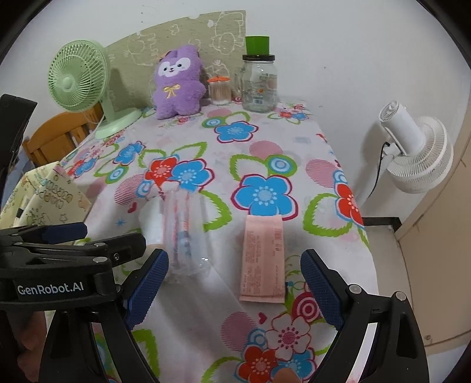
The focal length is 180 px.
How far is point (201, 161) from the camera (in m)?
0.272
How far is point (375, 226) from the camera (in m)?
0.945
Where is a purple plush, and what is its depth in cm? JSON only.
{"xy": [179, 93], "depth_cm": 36.5}
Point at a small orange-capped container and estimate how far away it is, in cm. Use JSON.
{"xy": [218, 84], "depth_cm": 38.3}
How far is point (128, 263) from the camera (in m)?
0.169
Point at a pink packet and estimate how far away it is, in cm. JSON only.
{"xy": [262, 280], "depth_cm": 14.7}
